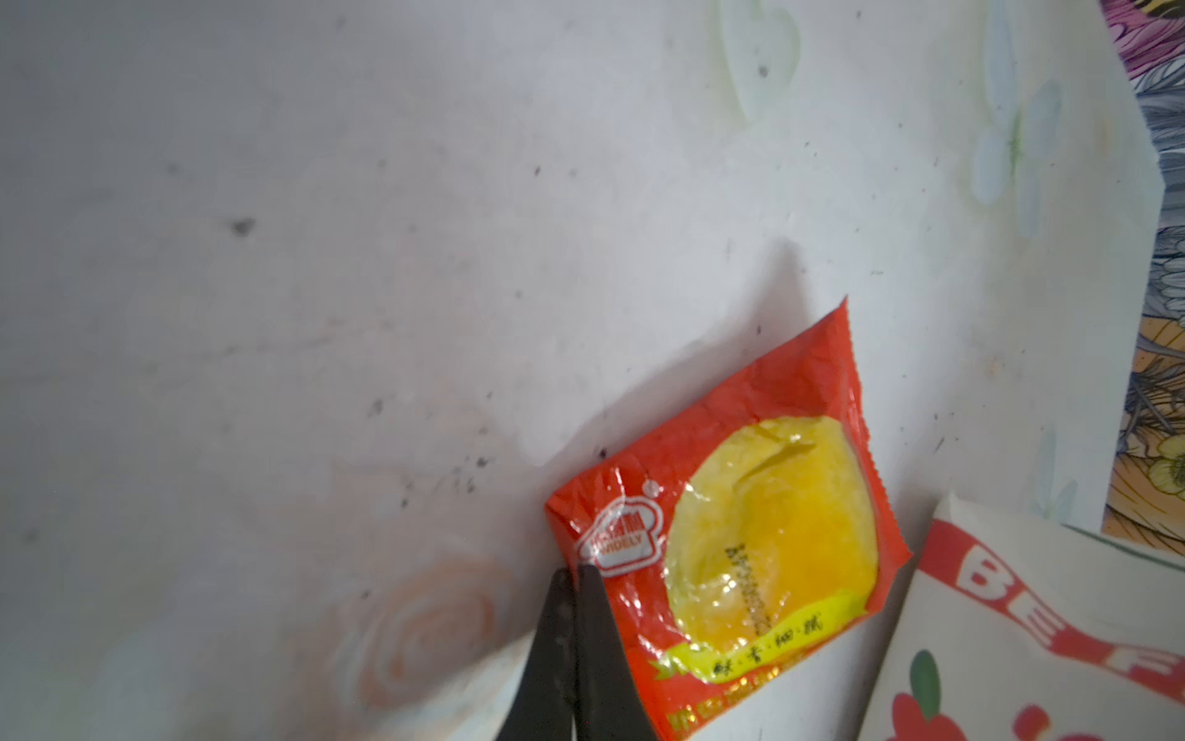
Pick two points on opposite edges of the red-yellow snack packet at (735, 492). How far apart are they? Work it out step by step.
Actual size ~ 6.6 cm
Endpoints: (683, 412), (830, 637)
Size in the image = sqrt((830 - 683)**2 + (637 - 412)**2) = 269 px
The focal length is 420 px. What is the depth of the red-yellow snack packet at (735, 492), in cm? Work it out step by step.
Distance = focal length * actual size / size in the image = 420 * 6.6 / 269 = 10.3 cm
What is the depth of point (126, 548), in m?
0.061
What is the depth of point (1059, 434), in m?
0.276
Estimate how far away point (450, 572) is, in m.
0.085
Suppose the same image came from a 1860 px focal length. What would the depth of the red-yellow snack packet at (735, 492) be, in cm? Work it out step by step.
Distance = focal length * actual size / size in the image = 1860 * 6.6 / 269 = 45.6 cm
